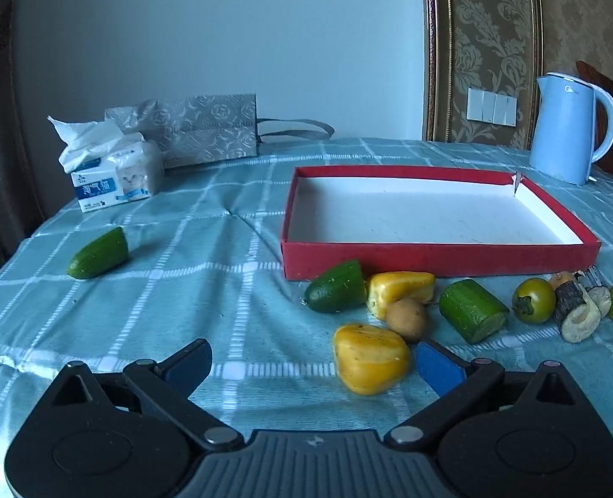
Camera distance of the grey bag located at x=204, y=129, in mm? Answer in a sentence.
From the lens, the grey bag located at x=204, y=129 is about 517 mm away.
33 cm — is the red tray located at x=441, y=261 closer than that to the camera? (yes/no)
yes
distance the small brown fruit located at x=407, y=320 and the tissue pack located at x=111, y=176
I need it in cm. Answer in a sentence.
The actual distance between the small brown fruit located at x=407, y=320 and the tissue pack located at x=111, y=176 is close to 43.0 cm.
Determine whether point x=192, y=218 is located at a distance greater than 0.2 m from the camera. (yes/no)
yes
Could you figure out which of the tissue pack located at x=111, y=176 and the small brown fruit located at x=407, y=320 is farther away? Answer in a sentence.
Given the tissue pack located at x=111, y=176 and the small brown fruit located at x=407, y=320, the farther one from the lens is the tissue pack.
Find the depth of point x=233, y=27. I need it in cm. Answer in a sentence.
The camera is separated from point x=233, y=27 by 64.0 cm.
